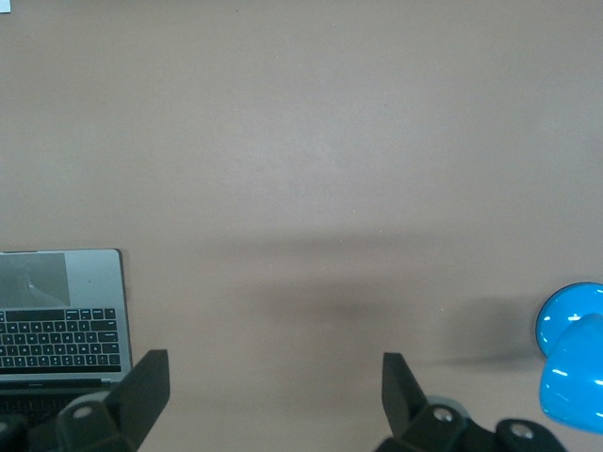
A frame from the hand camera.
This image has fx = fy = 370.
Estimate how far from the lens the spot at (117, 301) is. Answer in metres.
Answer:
Approximately 0.551 m
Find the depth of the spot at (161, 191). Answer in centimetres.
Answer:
Approximately 53.9 cm
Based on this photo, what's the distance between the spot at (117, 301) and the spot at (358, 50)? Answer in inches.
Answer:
Approximately 20.2 in
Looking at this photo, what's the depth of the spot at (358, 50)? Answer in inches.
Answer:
Approximately 20.1 in
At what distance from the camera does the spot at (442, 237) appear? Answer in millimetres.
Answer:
Approximately 537 mm
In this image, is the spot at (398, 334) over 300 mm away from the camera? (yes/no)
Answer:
Yes
